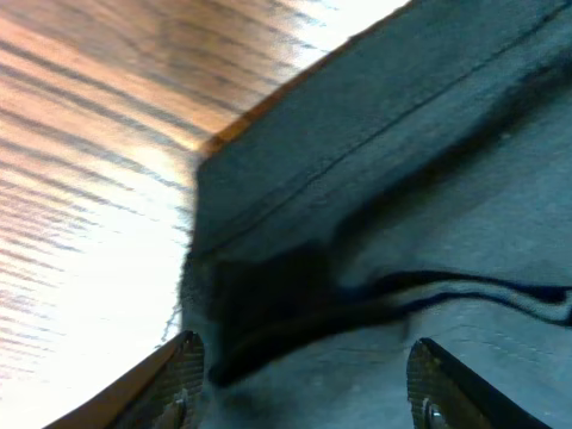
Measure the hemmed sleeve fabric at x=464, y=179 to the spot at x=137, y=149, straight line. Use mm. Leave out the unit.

81

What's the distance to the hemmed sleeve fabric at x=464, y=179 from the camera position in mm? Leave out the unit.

96

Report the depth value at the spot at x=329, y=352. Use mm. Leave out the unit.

117

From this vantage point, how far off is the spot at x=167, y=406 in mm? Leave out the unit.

76

